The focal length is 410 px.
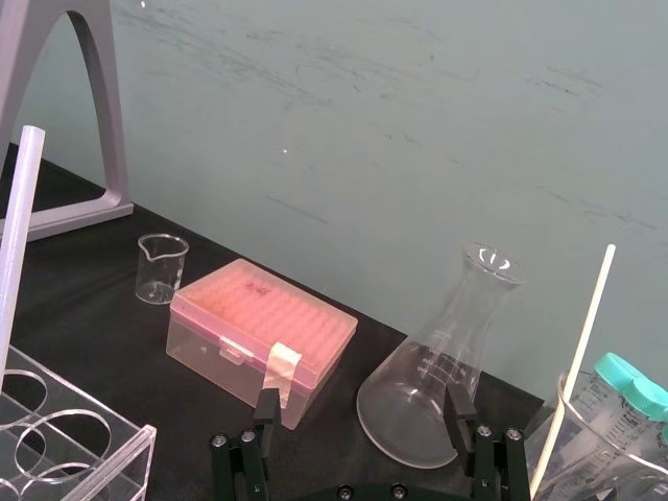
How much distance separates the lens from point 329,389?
12.76 inches

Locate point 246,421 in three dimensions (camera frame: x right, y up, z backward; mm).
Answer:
(-61, -110, -275)

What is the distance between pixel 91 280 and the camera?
346 millimetres

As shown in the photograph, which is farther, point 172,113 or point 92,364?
point 172,113

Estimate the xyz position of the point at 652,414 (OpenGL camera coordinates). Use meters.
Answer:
(0.182, -0.091, -0.235)

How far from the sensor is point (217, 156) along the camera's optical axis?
0.730m

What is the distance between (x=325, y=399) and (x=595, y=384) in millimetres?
188

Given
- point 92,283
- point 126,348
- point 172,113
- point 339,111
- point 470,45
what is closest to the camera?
point 126,348

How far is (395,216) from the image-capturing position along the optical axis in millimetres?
660

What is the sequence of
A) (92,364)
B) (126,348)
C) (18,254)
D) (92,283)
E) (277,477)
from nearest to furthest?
(18,254)
(277,477)
(92,364)
(126,348)
(92,283)

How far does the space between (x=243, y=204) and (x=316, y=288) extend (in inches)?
8.01

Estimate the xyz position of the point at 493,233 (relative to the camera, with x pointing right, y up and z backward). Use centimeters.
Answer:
(23.3, 3.6, -61.6)

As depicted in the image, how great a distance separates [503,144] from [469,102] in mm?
76

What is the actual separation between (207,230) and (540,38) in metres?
0.623

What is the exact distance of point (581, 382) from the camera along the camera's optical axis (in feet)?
0.936

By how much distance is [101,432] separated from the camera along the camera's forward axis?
23.7cm

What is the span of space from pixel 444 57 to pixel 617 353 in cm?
50.0

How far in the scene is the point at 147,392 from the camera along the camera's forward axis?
269 millimetres

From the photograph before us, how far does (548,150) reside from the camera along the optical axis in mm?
556

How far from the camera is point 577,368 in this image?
0.902 ft

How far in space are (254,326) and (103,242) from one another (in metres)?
0.214

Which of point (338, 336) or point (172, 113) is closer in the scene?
point (338, 336)

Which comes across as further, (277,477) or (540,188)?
(540,188)
